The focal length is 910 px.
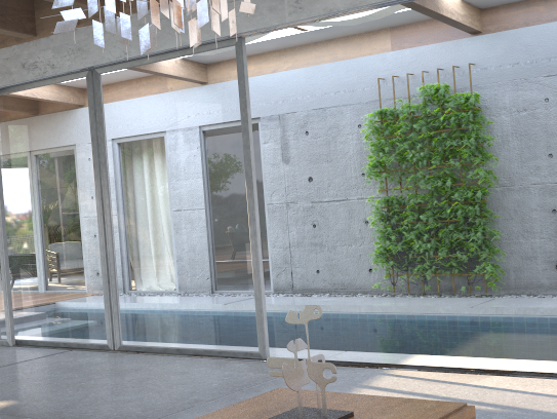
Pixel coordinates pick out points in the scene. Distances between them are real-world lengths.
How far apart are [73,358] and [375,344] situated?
2823mm

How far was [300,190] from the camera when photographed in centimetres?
1240

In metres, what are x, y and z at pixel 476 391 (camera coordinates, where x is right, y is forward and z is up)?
(1.28, 5.99, -1.18)

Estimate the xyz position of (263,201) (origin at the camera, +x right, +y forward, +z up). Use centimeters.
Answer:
(-22, 1286, 11)

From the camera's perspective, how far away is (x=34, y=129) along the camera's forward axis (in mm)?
9277

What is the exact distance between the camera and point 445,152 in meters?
10.9

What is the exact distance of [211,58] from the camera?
7.88 metres

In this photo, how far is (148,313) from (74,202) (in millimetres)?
1416

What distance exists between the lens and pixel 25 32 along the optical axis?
8.82 metres

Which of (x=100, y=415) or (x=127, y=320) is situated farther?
(x=127, y=320)

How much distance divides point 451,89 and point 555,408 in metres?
6.22

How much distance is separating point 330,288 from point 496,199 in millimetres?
2596

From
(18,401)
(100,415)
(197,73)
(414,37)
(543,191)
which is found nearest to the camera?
(100,415)

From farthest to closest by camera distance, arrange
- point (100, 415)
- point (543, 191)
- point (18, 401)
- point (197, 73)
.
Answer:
point (543, 191) → point (197, 73) → point (18, 401) → point (100, 415)

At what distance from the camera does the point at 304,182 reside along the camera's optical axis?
486 inches

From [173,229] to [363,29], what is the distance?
465cm

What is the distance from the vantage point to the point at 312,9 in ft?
23.3

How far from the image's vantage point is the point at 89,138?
28.9ft

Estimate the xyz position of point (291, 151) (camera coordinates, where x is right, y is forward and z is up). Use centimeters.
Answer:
(18, 1244, 79)

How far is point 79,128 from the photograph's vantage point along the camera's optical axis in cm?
889

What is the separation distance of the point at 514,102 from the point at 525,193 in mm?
1058

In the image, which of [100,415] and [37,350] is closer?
[100,415]

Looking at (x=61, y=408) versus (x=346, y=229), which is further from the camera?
(x=346, y=229)
